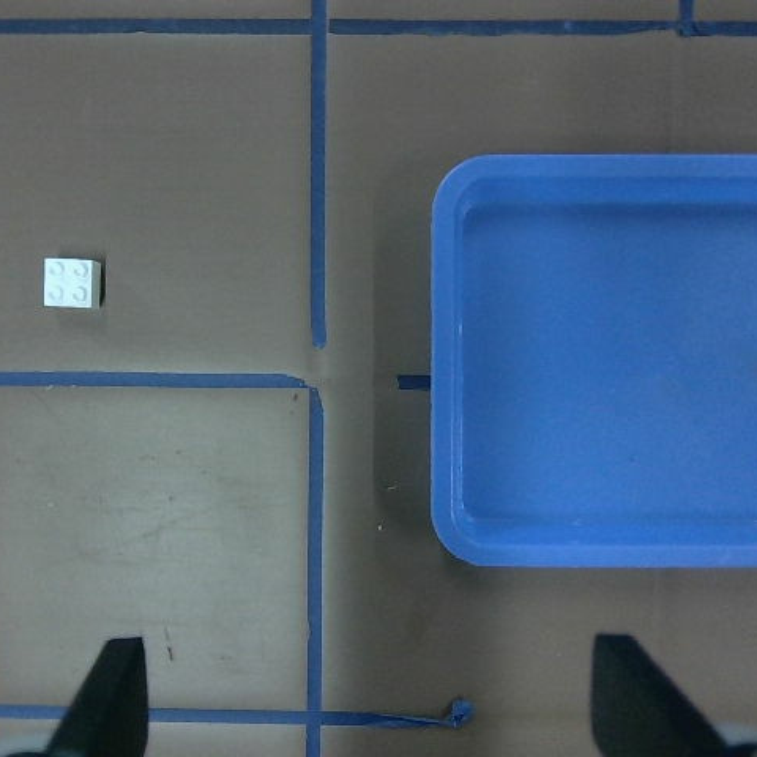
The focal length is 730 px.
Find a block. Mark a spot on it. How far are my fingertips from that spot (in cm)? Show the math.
Where the fingertips would meet: pixel (373, 643), depth ≈ 16.0 cm
Block: pixel (71, 279), depth ≈ 49.5 cm
Forward = object depth - fingertip depth = 49.5 - 16.0 = 33.5 cm
Right of the fingertips ≈ -17.8 cm
Down from the fingertips ≈ -12.6 cm
Distance = √(forward² + right² + down²) = √(33.5² + (-17.8)² + (-12.6)²) = 40.0 cm
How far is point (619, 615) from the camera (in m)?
0.513
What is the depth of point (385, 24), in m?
0.494
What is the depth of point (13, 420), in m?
0.514
